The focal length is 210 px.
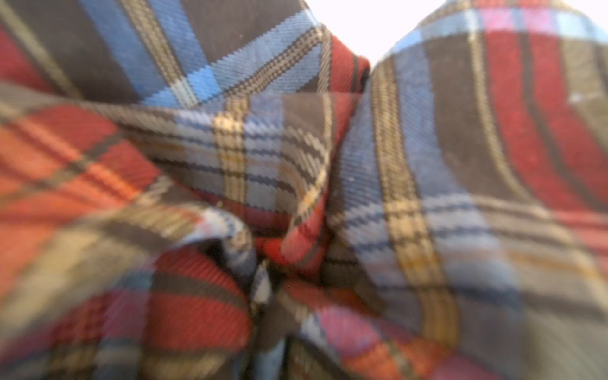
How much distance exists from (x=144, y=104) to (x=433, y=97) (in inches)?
3.08

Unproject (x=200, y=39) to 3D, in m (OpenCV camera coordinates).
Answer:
(-0.028, -0.039, 0.062)

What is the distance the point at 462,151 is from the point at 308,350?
0.183 ft

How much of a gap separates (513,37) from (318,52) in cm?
4.7

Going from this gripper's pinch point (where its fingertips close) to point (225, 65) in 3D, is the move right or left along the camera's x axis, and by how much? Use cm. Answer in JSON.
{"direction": "left", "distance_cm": 2.1}

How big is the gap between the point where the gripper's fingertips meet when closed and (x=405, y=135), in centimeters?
8.0

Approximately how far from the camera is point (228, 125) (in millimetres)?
61

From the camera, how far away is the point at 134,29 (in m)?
0.057

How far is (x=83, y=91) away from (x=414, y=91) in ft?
0.285

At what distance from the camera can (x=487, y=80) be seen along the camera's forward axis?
0.155ft

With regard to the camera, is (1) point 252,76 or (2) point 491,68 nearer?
(2) point 491,68

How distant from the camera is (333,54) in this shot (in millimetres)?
70

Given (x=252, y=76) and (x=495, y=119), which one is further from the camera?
(x=252, y=76)

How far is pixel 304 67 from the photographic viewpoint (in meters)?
0.069

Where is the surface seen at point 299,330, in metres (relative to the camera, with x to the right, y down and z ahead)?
(0.001, 0.031, 0.048)

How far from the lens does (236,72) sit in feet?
0.218

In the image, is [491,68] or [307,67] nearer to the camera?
[491,68]

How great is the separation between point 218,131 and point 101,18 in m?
0.039

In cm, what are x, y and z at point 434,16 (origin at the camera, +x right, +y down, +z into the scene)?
(3.6, -4.0, 5.5)

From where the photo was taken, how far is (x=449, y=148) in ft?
0.160

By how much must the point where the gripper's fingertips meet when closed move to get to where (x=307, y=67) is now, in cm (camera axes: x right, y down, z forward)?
(0.4, -8.6, -2.5)

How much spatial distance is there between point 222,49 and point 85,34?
33 mm

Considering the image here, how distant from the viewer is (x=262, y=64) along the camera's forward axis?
0.068 m

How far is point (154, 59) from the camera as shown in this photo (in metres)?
0.060
